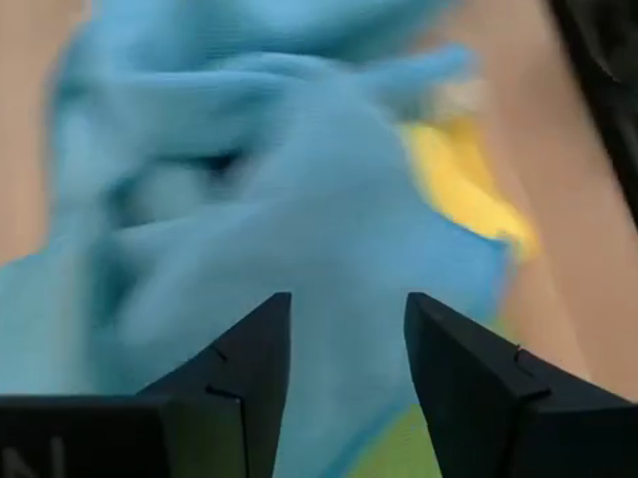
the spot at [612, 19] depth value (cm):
23.0
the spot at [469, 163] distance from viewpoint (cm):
23.1
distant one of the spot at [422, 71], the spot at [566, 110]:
spot at [566, 110]
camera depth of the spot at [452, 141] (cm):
23.3
